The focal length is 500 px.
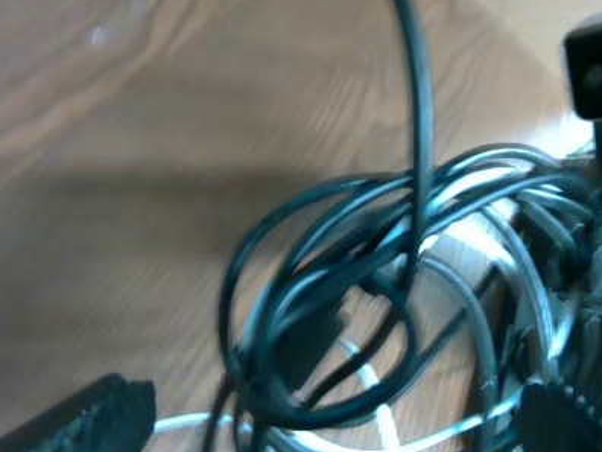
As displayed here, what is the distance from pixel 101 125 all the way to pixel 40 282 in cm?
12.3

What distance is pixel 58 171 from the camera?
0.337m

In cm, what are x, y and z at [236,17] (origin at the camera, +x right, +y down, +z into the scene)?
(-6.2, -20.1, 48.6)

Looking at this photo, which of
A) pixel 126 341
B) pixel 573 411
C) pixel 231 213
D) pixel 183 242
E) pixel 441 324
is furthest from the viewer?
pixel 441 324

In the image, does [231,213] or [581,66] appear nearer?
[581,66]

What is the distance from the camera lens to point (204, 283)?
0.347 meters

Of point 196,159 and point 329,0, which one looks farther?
point 329,0

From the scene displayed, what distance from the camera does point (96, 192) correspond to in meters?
0.343

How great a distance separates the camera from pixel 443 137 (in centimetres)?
55.9

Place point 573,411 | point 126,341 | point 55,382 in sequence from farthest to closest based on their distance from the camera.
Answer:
point 126,341, point 55,382, point 573,411

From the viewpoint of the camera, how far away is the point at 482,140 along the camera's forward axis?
597mm

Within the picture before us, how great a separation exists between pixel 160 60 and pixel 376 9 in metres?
0.317

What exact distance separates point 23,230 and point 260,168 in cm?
17.7

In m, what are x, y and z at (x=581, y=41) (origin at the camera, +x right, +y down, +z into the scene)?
(0.117, -0.077, 0.196)

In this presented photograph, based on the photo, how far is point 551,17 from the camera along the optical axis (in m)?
0.739

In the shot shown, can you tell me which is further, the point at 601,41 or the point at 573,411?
the point at 601,41

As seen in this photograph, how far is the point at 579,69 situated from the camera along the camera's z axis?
7.92 inches

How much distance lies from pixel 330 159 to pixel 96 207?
208mm

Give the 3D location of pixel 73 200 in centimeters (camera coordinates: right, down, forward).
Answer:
(-14.7, -1.7, 33.4)

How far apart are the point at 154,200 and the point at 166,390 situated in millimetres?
131

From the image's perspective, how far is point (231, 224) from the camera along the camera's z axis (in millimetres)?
379

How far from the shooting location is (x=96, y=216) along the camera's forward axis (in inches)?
13.18

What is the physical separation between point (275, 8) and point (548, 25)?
1.578 ft
